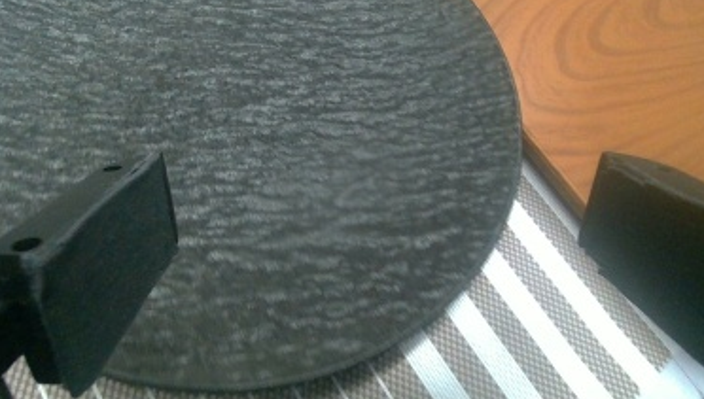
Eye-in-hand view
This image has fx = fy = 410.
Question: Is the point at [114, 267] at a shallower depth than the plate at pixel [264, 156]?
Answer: Yes.

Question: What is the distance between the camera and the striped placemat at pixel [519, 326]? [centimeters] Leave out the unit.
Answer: 14.9

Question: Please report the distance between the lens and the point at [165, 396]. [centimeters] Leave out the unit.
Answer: 12.4

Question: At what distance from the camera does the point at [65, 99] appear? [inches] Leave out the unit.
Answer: 5.6

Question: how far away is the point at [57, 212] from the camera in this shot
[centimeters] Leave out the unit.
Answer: 6.1

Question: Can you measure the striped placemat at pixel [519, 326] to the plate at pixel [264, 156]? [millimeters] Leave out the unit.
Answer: 112

